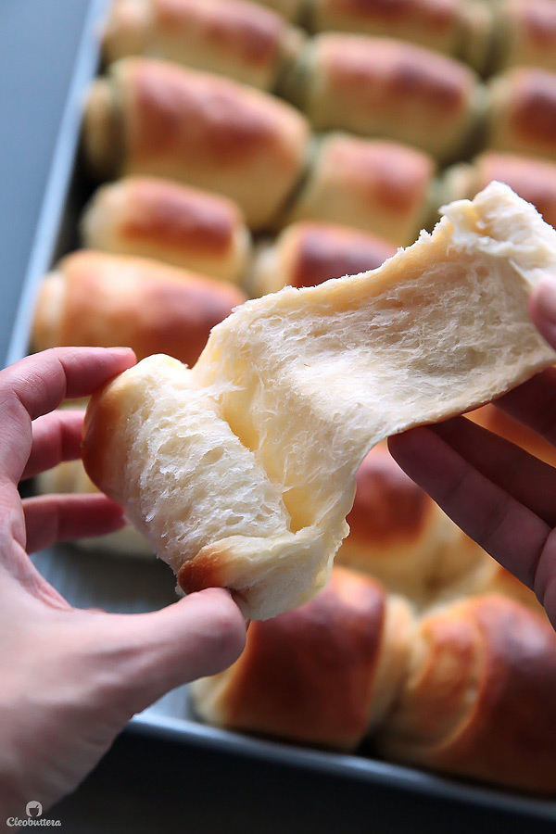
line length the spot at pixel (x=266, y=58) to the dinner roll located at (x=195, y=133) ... 70 mm
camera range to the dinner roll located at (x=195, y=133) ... 435 mm
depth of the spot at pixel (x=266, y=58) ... 481 mm
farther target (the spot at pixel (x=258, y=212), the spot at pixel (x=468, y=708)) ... The spot at pixel (x=258, y=212)
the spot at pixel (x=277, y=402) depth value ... 264 mm
